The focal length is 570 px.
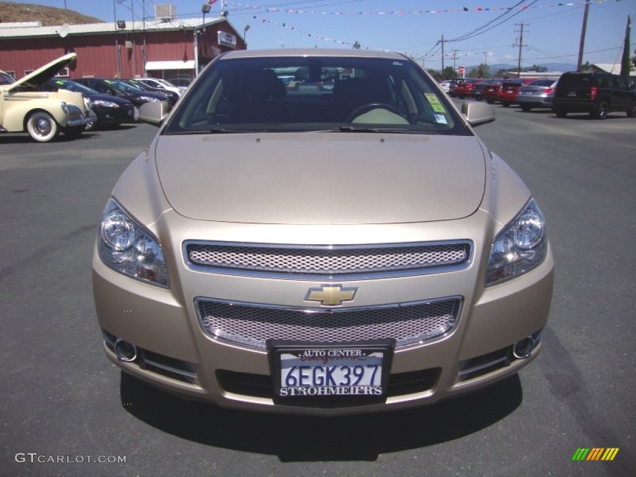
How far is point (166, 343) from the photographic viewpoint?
211 centimetres

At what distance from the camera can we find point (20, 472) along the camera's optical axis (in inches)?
87.0

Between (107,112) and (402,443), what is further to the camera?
(107,112)

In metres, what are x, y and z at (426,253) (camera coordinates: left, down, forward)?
(-0.40, 0.06, 2.06)

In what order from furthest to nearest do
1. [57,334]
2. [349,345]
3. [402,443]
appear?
1. [57,334]
2. [402,443]
3. [349,345]

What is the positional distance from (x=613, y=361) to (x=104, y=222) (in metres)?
2.70

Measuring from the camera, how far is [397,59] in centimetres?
397

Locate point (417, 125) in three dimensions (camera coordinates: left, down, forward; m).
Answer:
(-0.59, -0.67, 3.37)

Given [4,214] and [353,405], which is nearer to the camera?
[353,405]

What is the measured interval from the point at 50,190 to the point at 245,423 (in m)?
6.13

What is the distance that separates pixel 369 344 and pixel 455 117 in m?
1.91

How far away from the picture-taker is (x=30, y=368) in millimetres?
2969

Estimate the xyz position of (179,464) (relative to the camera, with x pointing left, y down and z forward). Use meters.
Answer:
(0.55, 0.90, 2.26)

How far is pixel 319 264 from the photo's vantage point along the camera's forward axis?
2008mm

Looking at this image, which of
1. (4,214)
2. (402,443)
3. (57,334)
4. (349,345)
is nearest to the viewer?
(349,345)

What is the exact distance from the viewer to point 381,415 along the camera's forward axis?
8.50 feet

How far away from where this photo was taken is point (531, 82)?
80.9 feet

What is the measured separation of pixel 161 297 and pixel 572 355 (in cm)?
229

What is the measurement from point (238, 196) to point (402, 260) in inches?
27.6

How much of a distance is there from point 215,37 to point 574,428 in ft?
170

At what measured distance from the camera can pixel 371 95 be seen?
3.59m

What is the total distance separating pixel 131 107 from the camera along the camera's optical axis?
16.8 metres

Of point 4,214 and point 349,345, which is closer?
point 349,345
